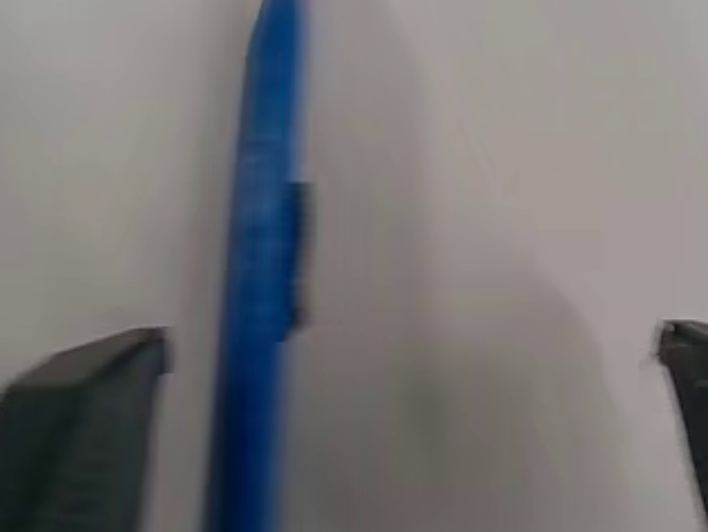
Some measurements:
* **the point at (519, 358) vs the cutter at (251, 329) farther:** the point at (519, 358)
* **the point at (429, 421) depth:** 5 inches
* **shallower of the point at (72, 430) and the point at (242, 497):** the point at (72, 430)
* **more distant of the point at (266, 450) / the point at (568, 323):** the point at (568, 323)
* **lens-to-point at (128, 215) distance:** 5 inches
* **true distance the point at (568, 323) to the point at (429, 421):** 1 inch
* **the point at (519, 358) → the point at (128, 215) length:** 2 inches
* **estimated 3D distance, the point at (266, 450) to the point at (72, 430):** 1 inch
